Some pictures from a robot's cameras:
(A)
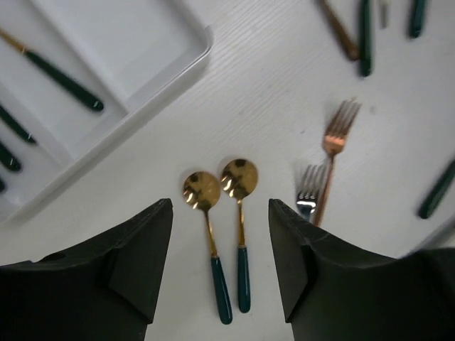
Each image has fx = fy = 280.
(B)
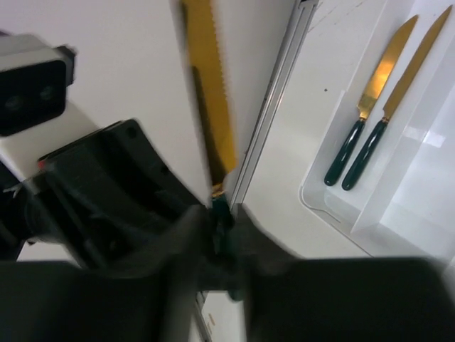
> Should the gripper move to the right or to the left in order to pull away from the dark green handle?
left
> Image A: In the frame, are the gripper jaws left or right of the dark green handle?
right
